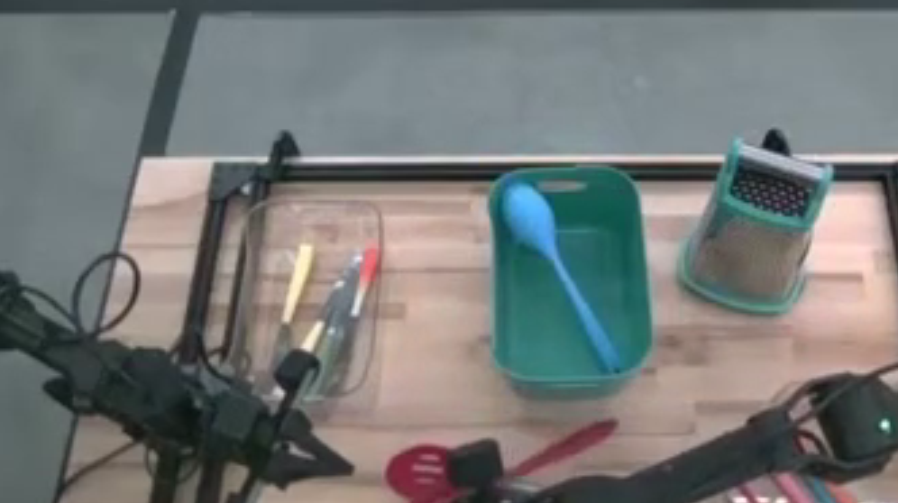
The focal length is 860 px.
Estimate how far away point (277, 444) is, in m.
0.850
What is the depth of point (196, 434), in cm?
83.2
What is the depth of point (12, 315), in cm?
87.8
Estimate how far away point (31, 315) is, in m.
0.880
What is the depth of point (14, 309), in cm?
88.1
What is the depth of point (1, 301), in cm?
88.3
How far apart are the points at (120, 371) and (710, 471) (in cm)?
53.1
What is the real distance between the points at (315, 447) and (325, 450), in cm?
1.1
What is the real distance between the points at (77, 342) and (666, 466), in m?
0.603
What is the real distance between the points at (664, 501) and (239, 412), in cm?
39.0
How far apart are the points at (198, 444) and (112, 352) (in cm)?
13.4
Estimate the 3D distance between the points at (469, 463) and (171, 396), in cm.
29.0
